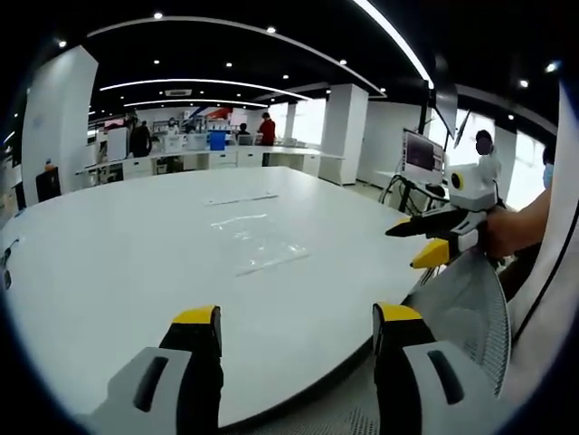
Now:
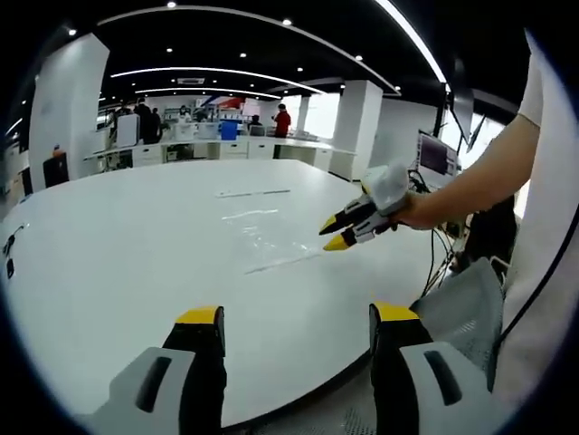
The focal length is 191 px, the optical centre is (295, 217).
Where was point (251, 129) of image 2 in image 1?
[240, 138]
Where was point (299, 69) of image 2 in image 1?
[285, 76]
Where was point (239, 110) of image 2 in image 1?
[227, 120]
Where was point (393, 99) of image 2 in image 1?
[379, 101]
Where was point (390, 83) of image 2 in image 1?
[375, 86]
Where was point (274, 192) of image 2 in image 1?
[263, 198]
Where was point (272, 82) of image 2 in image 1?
[259, 90]
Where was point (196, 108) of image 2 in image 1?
[185, 120]
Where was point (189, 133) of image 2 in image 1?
[178, 145]
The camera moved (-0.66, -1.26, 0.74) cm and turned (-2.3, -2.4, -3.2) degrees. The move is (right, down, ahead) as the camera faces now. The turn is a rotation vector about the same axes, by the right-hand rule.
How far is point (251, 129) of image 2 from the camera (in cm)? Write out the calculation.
Match in image 1: (240, 138)
Lens distortion: too large to triangulate
Estimated depth ≈ 410.8 cm
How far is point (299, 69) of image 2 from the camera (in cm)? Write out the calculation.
Match in image 1: (285, 76)
Lens distortion: too large to triangulate
Estimated depth ≈ 401.8 cm
